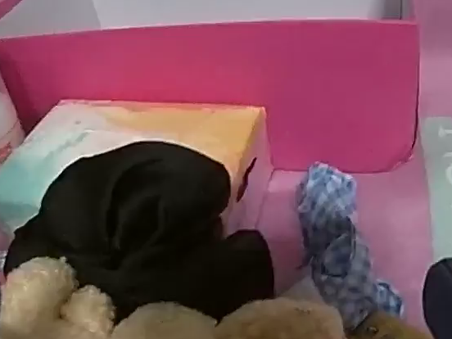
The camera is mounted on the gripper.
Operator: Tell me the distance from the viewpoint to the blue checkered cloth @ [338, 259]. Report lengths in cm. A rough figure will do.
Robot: approximately 17 cm
